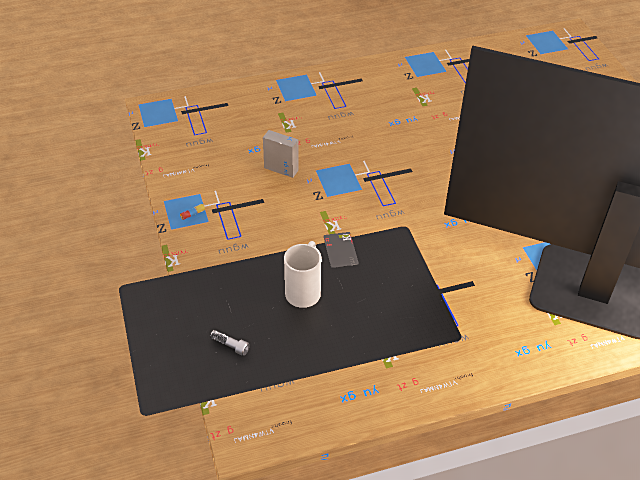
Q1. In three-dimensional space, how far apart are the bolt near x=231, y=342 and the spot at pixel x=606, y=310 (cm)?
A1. Around 68 cm

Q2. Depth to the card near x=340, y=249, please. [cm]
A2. Around 169 cm

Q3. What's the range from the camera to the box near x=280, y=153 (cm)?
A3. Around 179 cm

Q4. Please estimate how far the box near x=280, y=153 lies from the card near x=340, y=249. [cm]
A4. Around 25 cm

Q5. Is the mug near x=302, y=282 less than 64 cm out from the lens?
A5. No

